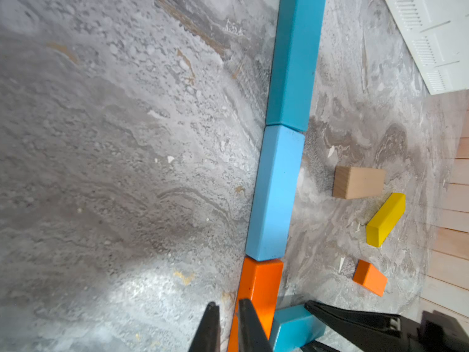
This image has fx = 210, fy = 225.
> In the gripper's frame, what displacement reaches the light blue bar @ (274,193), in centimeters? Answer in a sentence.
The TCP reaches the light blue bar @ (274,193) after a tool-frame translation of 3.1 cm to the right, 2.3 cm up and 6.2 cm forward.
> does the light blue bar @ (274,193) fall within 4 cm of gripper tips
no
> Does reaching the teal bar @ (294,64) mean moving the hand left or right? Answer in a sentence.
The teal bar @ (294,64) lies to the gripper's right.
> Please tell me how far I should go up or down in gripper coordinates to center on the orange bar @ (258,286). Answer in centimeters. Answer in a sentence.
In the tool frame, the vertical correction needed to align with the orange bar @ (258,286) is 3.4 cm down.
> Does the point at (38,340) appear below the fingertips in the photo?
Yes.
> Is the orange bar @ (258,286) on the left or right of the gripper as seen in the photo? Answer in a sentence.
To line up with the orange bar @ (258,286), the gripper must shift right.
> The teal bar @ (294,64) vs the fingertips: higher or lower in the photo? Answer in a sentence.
The teal bar @ (294,64) is higher in the photo.
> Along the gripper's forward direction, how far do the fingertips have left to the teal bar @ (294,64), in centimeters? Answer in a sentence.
Measured along the approach axis, the fingertips are short of the teal bar @ (294,64) by 8.9 cm.
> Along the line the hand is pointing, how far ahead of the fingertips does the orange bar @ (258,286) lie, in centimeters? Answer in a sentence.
The along-axis distance from the fingertips to the orange bar @ (258,286) works out to 3.9 cm.
